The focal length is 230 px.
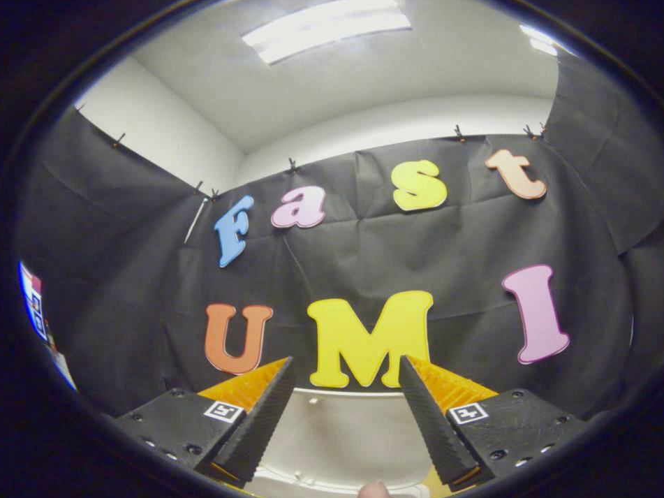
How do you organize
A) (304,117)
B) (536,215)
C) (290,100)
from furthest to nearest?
(304,117), (290,100), (536,215)

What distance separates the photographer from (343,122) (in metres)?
1.424

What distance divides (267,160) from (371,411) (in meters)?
1.737

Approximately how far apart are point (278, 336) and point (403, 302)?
38.2 centimetres

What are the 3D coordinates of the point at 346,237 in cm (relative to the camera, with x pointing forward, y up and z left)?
(68.5, 3.9, -4.5)

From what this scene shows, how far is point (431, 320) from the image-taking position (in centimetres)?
46.1

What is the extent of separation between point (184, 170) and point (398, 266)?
4.752 feet

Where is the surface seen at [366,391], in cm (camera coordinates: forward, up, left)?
(43.6, -39.6, -7.6)

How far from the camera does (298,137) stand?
1.554 m

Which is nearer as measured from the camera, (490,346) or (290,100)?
(490,346)

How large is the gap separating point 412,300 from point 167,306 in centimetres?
101.0

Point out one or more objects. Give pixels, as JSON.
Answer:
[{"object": "white lid", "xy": [339, 431]}]

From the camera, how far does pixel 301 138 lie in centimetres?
151.8

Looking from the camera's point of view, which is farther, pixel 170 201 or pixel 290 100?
pixel 290 100

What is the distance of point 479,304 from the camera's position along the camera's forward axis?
0.428m

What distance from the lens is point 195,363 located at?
62.9 centimetres

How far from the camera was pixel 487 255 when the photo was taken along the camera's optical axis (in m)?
0.482

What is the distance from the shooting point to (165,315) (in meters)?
0.759
